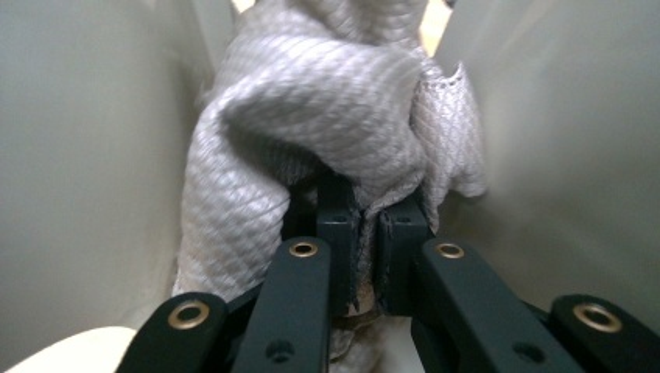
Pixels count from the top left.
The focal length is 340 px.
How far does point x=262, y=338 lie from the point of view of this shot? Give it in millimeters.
Somewhere near 50 mm.
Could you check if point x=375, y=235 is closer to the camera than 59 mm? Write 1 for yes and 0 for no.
0
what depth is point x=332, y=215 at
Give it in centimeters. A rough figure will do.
Its depth is about 8 cm.
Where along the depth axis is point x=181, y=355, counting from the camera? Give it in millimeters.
I'd say 50 mm.
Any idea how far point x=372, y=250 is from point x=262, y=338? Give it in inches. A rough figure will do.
Looks like 2 in.
